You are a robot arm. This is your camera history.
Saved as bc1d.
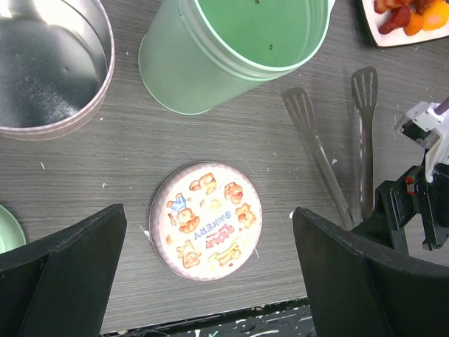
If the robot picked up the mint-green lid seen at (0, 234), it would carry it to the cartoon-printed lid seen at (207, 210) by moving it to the right in the frame.
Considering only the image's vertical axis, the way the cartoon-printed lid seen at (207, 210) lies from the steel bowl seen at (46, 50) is down.
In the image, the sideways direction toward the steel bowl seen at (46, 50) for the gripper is left.
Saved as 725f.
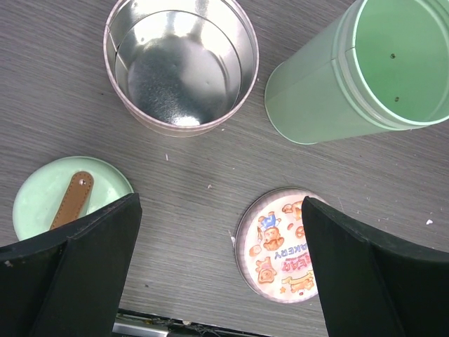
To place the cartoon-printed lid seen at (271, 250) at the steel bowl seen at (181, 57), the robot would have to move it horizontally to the left in the image.
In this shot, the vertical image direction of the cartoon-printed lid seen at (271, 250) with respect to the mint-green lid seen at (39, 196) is down.
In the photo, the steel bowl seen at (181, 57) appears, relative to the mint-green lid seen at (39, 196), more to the right.
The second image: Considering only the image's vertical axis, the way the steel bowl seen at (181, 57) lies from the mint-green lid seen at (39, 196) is up.
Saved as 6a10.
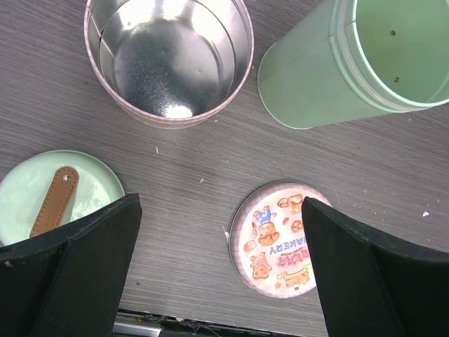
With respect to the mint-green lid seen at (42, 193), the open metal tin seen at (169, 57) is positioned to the right in the frame.
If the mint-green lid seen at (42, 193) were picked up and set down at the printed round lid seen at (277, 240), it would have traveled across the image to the right.
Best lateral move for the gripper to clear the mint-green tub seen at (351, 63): left.
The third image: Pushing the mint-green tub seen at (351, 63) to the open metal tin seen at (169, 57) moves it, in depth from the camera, farther
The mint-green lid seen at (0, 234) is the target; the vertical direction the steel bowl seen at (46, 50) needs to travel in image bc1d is down.
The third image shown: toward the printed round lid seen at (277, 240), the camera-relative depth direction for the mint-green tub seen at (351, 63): farther
